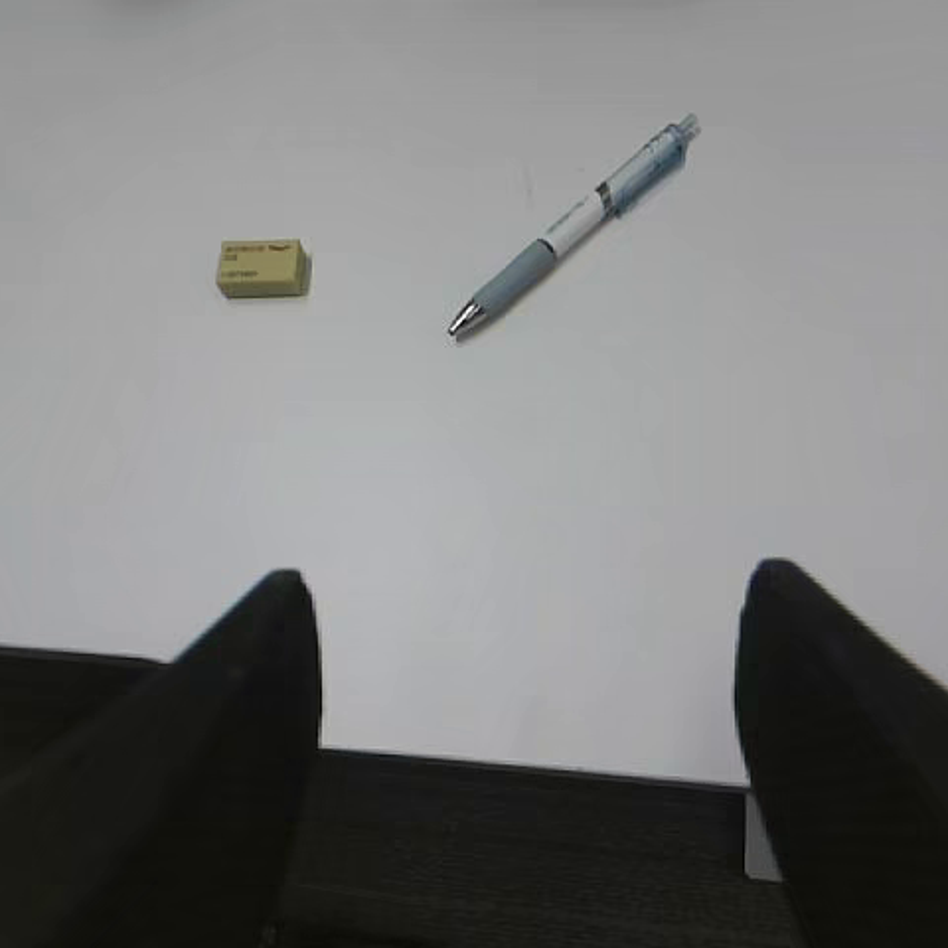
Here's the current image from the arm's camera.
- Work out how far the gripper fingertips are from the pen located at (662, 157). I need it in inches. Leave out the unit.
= 12.6
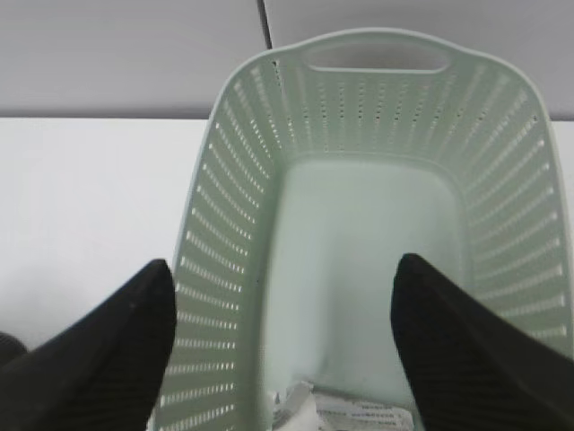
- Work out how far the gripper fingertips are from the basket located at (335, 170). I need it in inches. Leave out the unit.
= 6.5
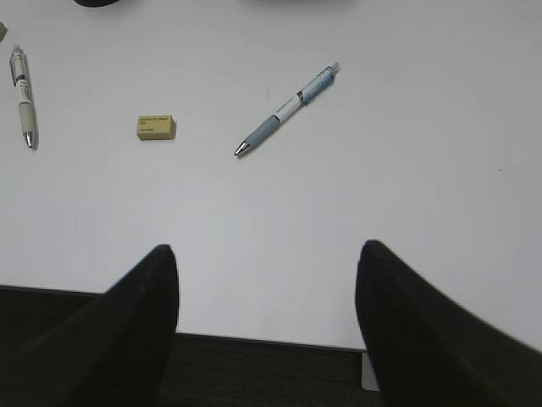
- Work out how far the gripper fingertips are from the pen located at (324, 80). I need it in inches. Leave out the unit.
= 12.7
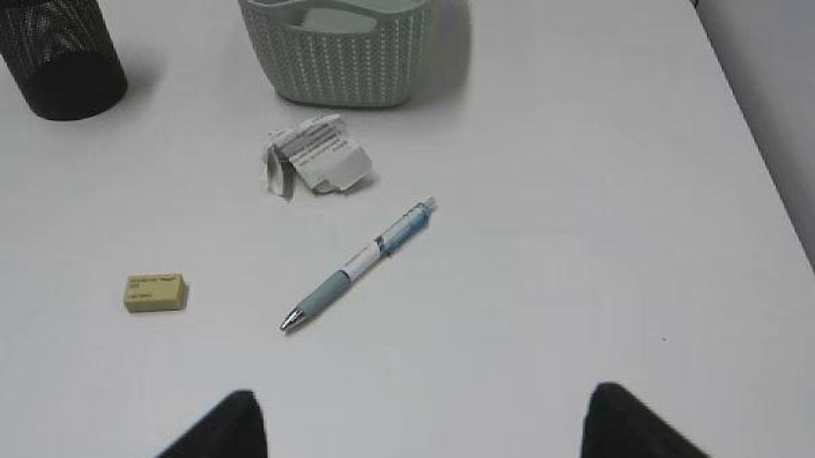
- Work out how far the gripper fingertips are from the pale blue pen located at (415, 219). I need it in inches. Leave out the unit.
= 13.3
